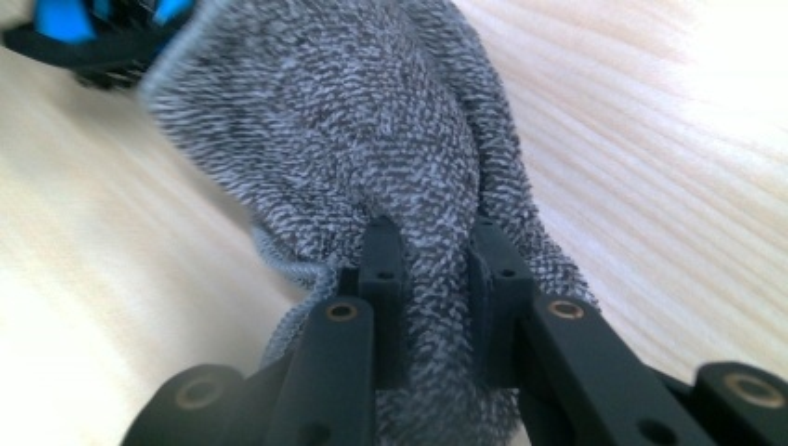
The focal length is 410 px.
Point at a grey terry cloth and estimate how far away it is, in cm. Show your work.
Location: (326, 99)
Opposite edges: (270, 261), (517, 147)
Size in the image = sqrt((517 - 270)**2 + (261 - 147)**2) = 272 px
Physical size ~ 6.8 cm
Distance = focal length * physical size / size in the image = 410 * 6.8 / 272 = 10.2 cm
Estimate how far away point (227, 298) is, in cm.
13.4
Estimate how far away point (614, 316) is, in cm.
12.9
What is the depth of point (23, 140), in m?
0.153
